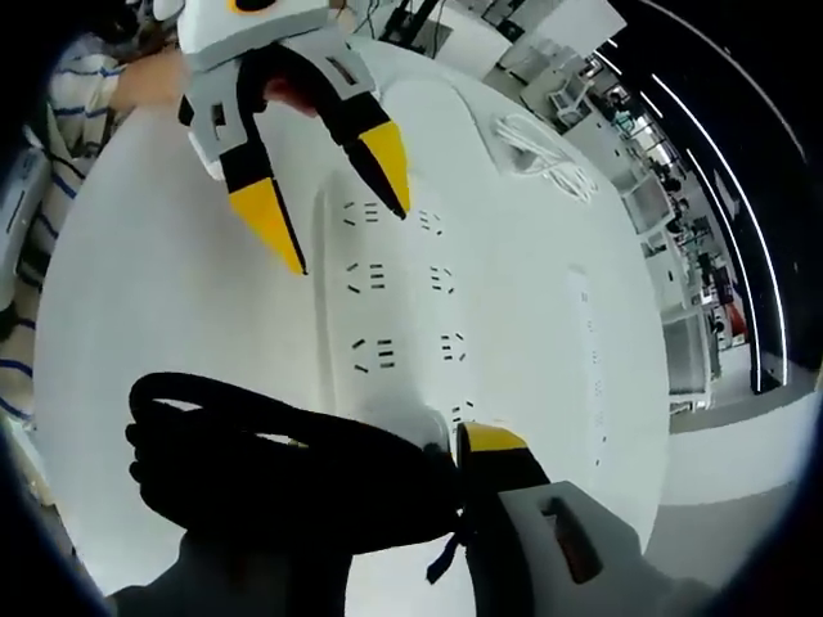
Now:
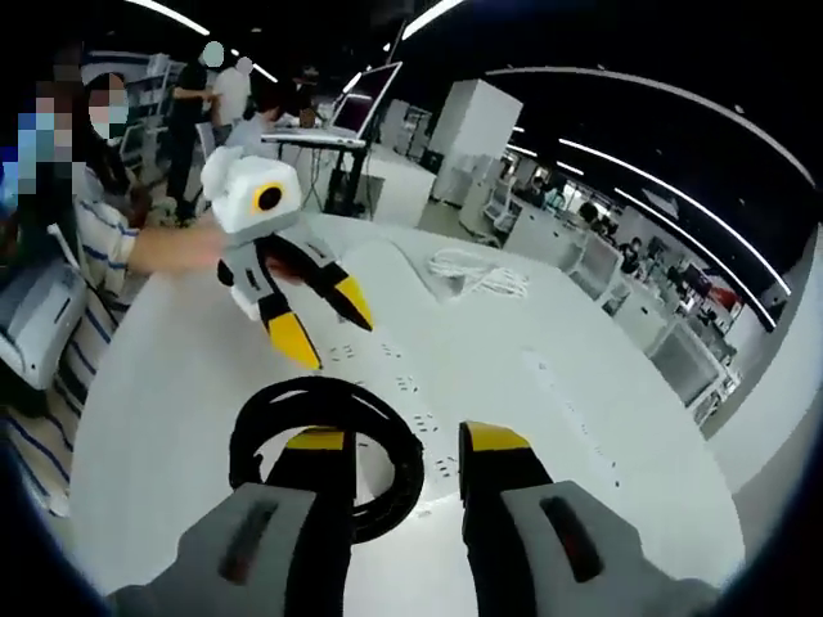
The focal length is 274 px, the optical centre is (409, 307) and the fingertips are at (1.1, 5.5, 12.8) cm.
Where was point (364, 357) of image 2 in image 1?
[392, 227]
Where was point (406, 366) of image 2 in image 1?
[446, 252]
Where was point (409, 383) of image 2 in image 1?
[445, 279]
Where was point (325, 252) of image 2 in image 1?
[359, 76]
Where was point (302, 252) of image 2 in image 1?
[320, 73]
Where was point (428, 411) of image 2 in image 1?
[459, 330]
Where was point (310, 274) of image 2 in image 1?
[327, 108]
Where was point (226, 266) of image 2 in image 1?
[188, 102]
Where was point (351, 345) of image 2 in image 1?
[377, 204]
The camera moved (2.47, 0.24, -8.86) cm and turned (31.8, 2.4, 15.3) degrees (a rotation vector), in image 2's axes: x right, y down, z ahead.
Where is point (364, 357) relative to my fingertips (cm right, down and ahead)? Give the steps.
Same point in image 1: (392, 227)
Lens distortion: too large to triangulate
Estimated depth ≈ 26.1 cm
Right of the camera = (x - centre x) × depth / focal length = (364 - 409) × 26.1 / 274 = -4.3 cm
Down from the camera = (y - centre y) × depth / focal length = (357 - 307) × 26.1 / 274 = 4.8 cm
Offset = (right, down, depth) - fingertips = (-4.3, 4.8, 26.1) - (1.1, 5.5, 12.8) = (-5.4, -0.7, 13.3) cm
If I closed now, would that point be between the fingertips? no
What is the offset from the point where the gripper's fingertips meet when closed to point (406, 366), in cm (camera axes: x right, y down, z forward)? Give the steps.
Same point in image 1: (446, 252)
Lens distortion: small
With the camera's turn undone = (446, 252) rotated by (-31.8, -2.4, -15.3) degrees = (440, 400)
Parallax in x = 440 - 406 = 34 px
Pixels from centre = 440 - 409 = 31 px
Depth = (focal length × move right - pixels from centre × move ahead) / parallax = (274 × 2.47 - 31 × (-8.86)) / 34 = (676.78 - (-274.66)) / 34 = 951.44 / 34 = 28.0 cm
Right of the camera ≈ -0.2 cm
Down from the camera ≈ 6.2 cm
Offset = (right, down, depth) - fingertips = (-0.2, 6.2, 28.0) - (1.1, 5.5, 12.8) = (-1.3, 0.7, 15.2) cm
If I closed now, would that point be between the fingertips? no
